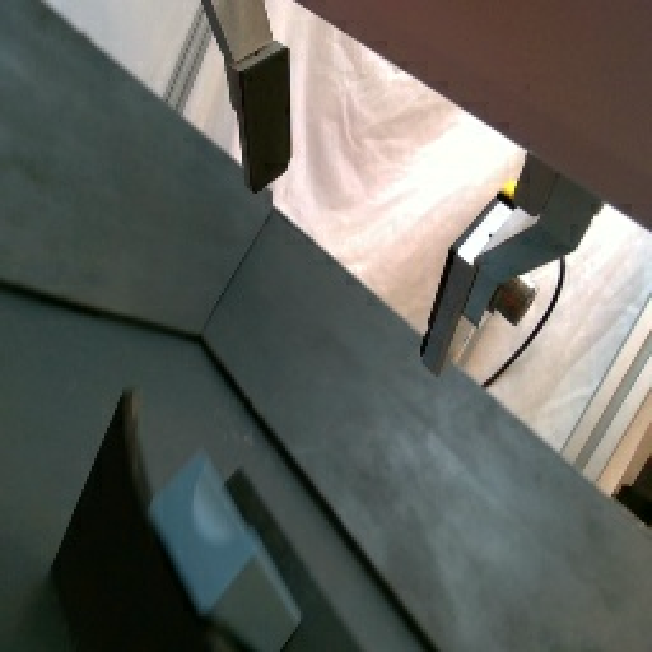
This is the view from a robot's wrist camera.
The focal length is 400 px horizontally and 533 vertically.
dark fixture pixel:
(113, 548)
